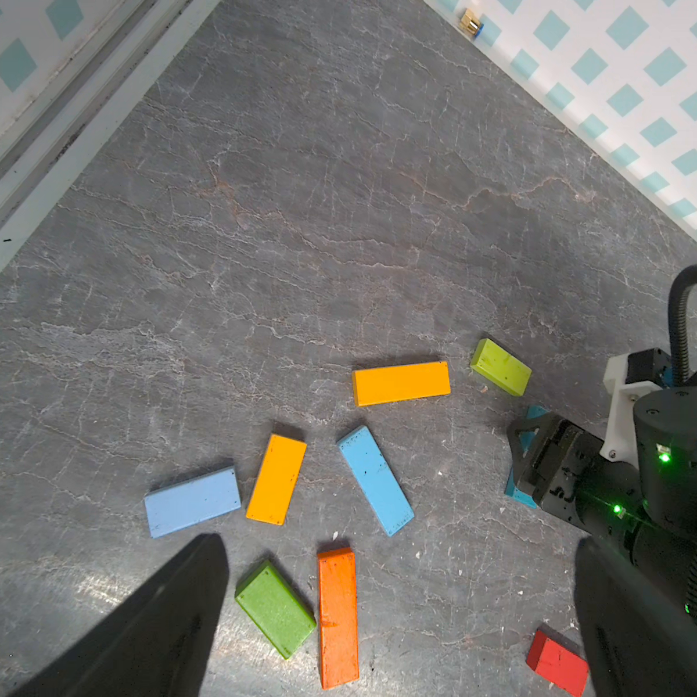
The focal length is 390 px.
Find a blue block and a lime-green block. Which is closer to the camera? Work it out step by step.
Blue block: at (382, 489), depth ≈ 33.1 cm
Lime-green block: at (270, 603), depth ≈ 29.2 cm
Comparison: 29.2 < 33.1
Closer to the camera: lime-green block
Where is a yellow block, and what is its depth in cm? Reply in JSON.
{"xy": [277, 477], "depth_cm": 30.4}
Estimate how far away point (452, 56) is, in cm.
43.6
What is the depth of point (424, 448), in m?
0.364
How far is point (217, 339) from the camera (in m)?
0.315
